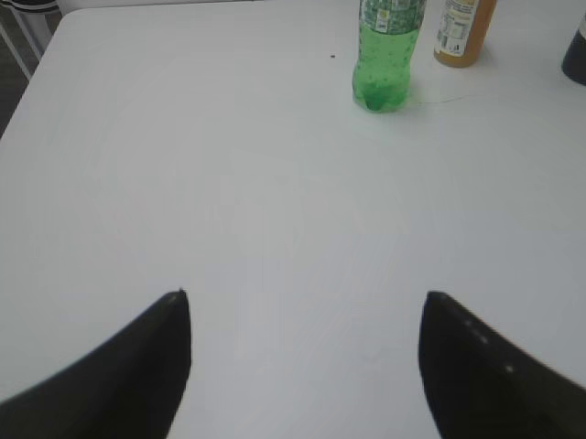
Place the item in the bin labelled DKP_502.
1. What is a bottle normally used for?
Holding liquids
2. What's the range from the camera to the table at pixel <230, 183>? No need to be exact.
436 mm
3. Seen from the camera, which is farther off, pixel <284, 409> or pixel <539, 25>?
pixel <539, 25>
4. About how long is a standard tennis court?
A standard tennis court is about 23.8 metres long.
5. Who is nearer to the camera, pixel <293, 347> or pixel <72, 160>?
pixel <293, 347>
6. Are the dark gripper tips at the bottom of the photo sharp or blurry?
Blurry
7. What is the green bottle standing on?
A white table
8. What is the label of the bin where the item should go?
DKP_502
